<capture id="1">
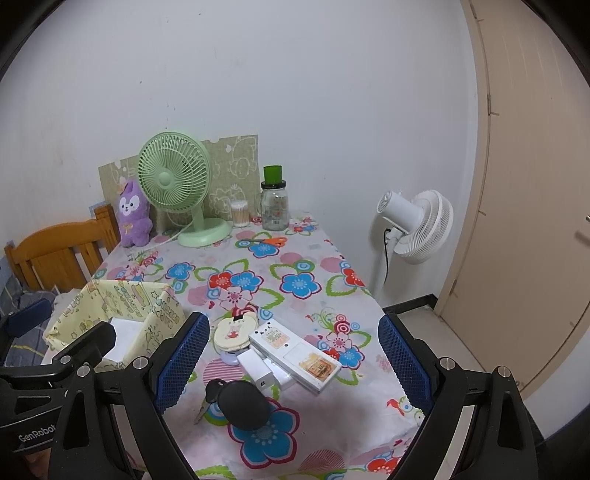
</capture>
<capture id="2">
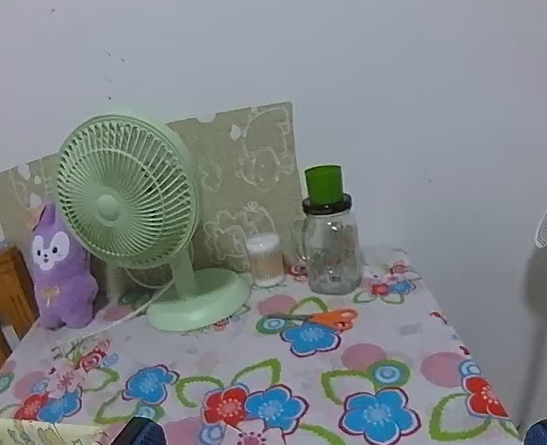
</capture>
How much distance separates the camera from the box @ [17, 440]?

12.6 inches

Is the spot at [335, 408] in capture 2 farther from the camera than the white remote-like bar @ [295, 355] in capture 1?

yes

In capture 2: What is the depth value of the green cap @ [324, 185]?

23.4 inches

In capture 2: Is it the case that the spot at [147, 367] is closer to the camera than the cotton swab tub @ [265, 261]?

yes

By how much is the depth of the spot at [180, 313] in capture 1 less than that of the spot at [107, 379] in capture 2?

8.5 inches

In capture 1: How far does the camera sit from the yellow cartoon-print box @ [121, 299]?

11.9 inches

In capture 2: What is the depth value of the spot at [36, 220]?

27.9 inches

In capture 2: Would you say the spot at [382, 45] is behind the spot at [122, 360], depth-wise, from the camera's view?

yes

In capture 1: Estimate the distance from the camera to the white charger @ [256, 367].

9.7 inches

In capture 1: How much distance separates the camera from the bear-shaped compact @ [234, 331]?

12.6 inches

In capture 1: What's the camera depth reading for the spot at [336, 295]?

16.3 inches

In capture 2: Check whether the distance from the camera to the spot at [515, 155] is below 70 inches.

yes

